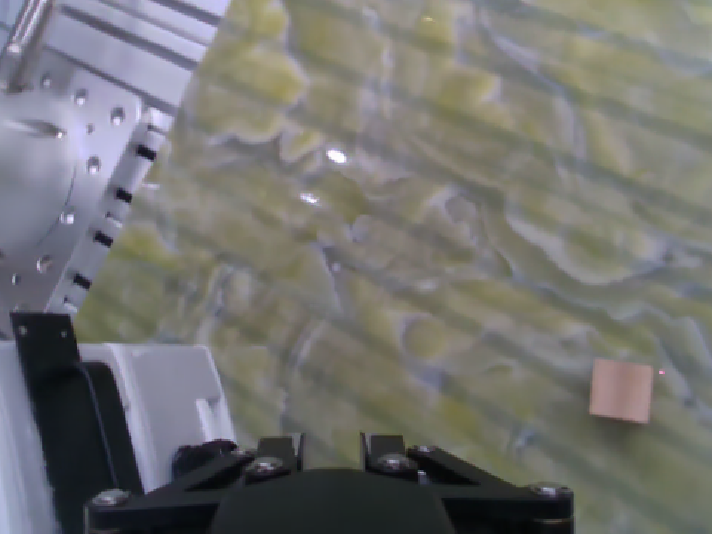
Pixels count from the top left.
Which one is farther, camera-wise: the point at [39, 116] or the point at [435, 141]?
Answer:
the point at [39, 116]
How far is the point at [9, 383] from the point at [702, 362] (cm)?
Answer:
36.5 cm
What's the distance to the point at [9, 383] from the camera position (cm)?
Answer:
32.1 cm
Distance to the point at [77, 64] exceeds distance to the point at [702, 362] by how much (cm)?
Answer:
19.6 cm
